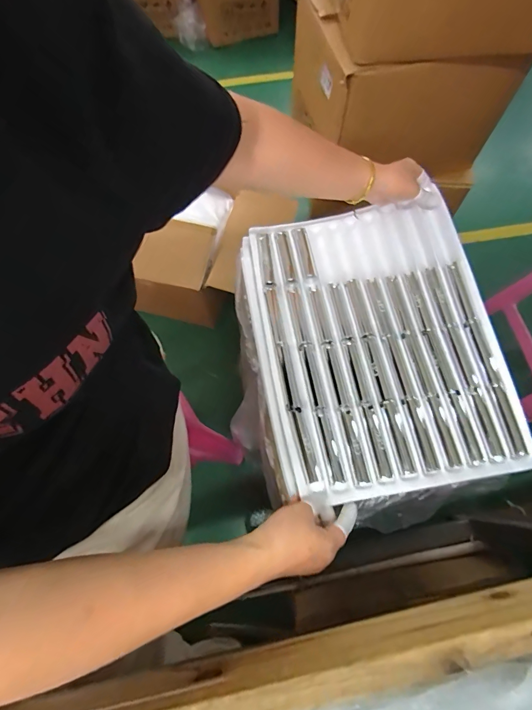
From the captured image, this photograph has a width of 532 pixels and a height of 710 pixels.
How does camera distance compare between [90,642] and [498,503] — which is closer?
[90,642]

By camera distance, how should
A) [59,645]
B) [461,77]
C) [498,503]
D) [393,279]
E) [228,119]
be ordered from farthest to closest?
[498,503] → [461,77] → [393,279] → [228,119] → [59,645]

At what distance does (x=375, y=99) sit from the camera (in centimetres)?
92.5

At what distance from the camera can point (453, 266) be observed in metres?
0.516

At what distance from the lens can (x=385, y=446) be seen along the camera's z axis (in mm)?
456

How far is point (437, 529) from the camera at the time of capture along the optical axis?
82.2 centimetres

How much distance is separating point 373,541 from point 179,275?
759 millimetres

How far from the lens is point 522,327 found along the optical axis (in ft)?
3.046

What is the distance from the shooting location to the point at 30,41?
170 millimetres

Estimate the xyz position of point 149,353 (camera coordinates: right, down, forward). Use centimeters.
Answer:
(-13.5, -0.3, 42.5)

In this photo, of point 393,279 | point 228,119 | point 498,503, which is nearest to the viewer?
point 228,119

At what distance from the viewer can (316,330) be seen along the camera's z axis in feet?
1.693

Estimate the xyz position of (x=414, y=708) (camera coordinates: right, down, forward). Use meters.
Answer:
(0.104, 0.245, 0.263)

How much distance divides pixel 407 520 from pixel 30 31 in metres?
0.715

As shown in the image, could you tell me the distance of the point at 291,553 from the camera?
0.342 m

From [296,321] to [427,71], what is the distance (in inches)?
27.83

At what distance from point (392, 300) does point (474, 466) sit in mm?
239

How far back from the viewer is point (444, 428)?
461 millimetres

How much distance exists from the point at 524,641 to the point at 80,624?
0.314m

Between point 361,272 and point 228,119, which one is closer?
point 228,119

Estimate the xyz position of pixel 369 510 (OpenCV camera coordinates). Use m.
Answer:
(0.151, 0.222, 0.529)

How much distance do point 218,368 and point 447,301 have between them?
0.660m
